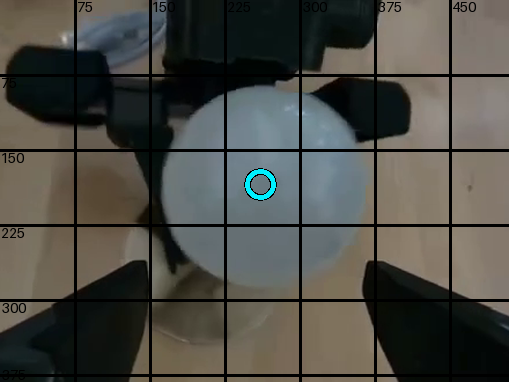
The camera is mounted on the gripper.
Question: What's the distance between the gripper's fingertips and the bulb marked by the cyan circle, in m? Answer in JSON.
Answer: {"answer_m": 0.028}

